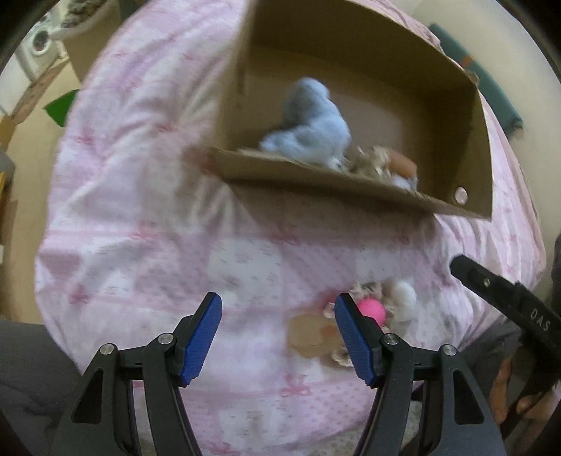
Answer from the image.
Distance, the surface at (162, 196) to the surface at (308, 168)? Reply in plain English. A straight line from the surface at (162, 196) to the surface at (308, 168) would be 12.4 cm long.
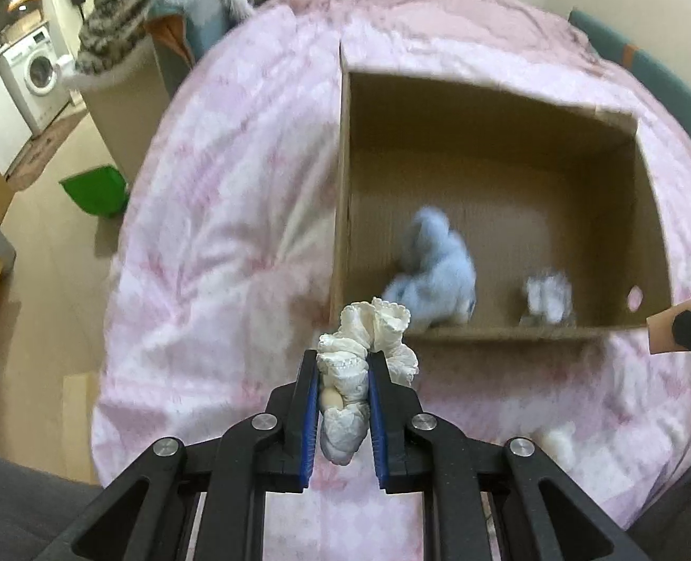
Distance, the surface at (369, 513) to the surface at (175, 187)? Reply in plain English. A straight line from the surface at (369, 513) to the surface at (175, 187) would be 33.7 cm long.
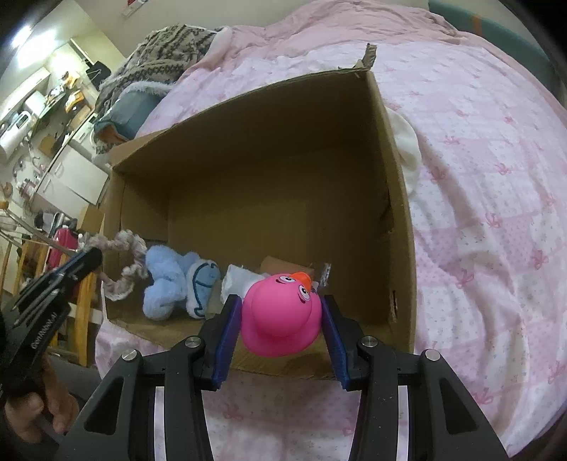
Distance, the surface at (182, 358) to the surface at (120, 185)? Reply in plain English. A straight line from the surface at (182, 358) to the surface at (120, 185) would be 23.9 cm long.
